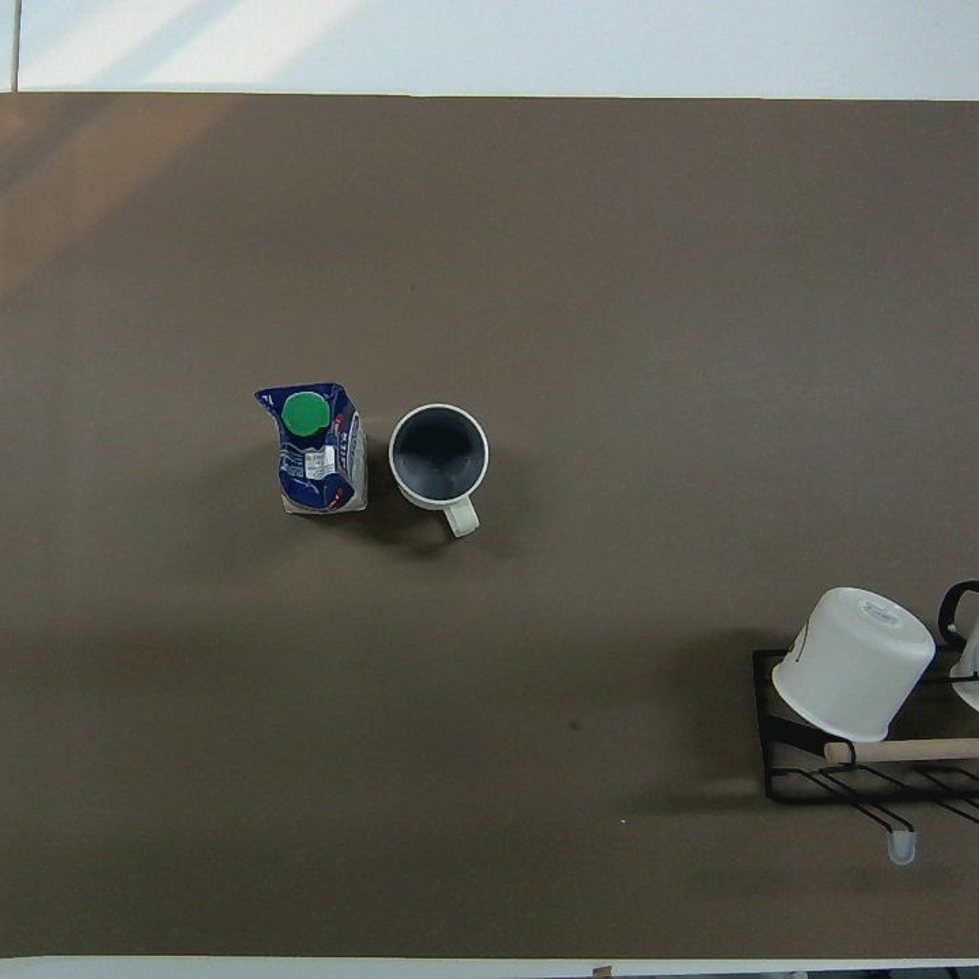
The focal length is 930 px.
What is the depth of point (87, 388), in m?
0.872
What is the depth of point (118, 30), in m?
0.909
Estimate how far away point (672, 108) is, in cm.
89.1
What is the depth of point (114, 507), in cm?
85.3
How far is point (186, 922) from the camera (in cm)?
81.5
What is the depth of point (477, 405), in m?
0.863
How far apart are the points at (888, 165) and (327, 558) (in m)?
0.648
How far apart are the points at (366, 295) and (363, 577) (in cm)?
26.4
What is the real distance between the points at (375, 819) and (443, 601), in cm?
20.0
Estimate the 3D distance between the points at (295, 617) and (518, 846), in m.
0.281
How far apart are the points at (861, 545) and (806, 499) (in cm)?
6.4
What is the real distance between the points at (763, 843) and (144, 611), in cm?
58.8
